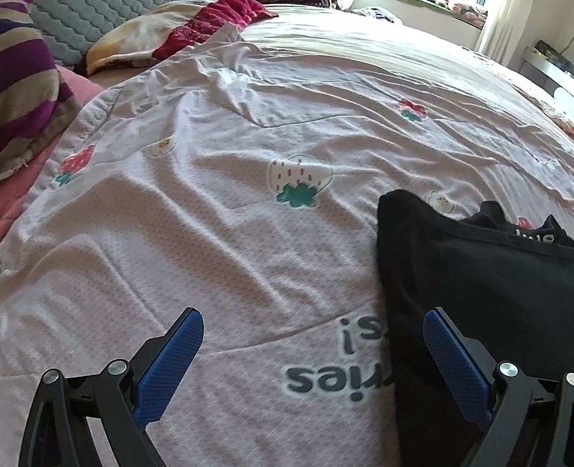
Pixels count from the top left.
depth of the black garment @ column 502, row 300
~5.9 inches
